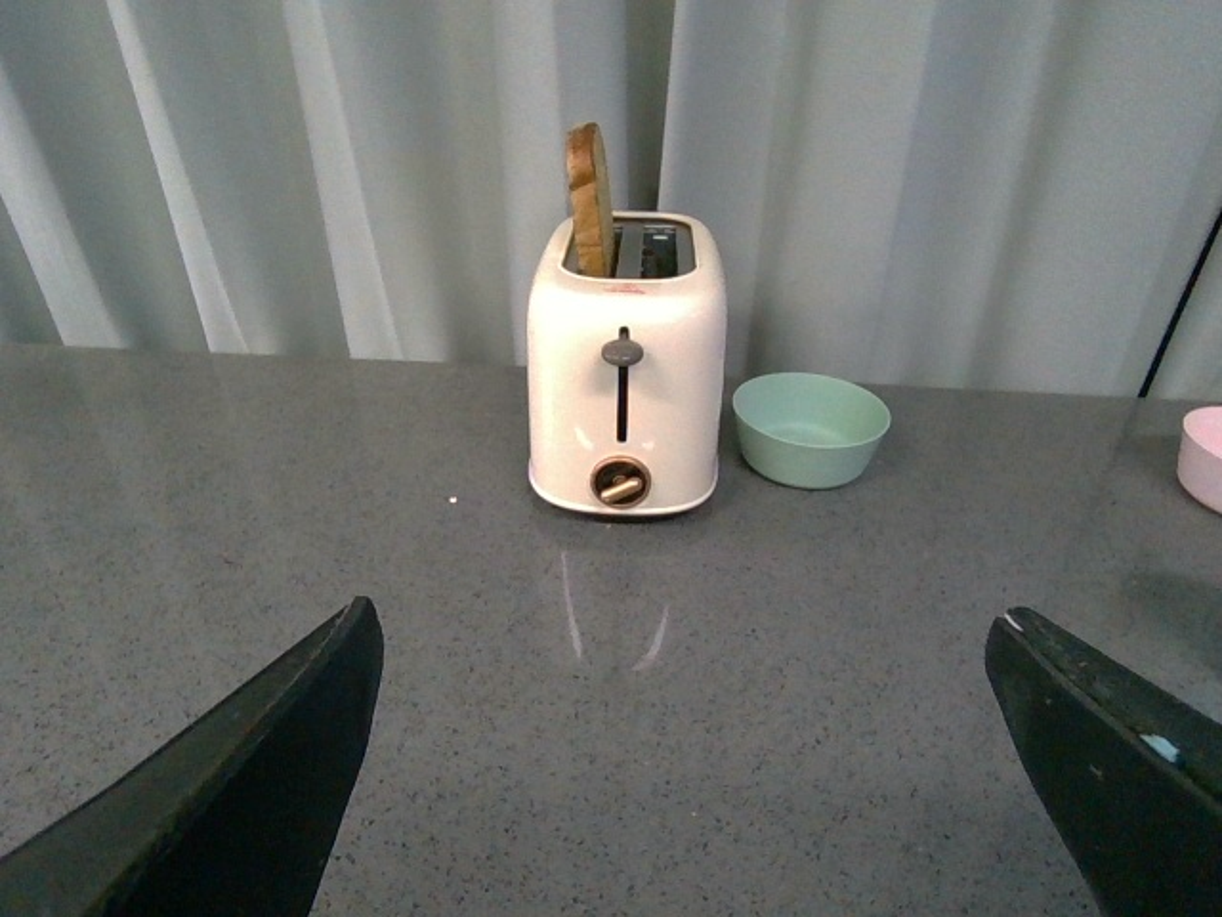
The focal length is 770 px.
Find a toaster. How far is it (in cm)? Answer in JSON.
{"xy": [625, 348], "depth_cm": 43.5}
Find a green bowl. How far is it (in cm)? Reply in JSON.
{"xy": [812, 428], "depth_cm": 64.8}
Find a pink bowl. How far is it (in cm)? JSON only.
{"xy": [1203, 425], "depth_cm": 60.2}
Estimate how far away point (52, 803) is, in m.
0.346
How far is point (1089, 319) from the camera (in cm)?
69.2
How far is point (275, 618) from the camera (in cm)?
45.2
